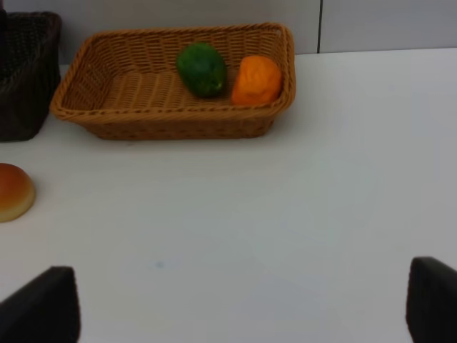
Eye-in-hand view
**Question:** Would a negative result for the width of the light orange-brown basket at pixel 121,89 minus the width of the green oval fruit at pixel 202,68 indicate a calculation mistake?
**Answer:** yes

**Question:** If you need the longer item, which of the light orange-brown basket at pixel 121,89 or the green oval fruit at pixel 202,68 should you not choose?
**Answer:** the green oval fruit

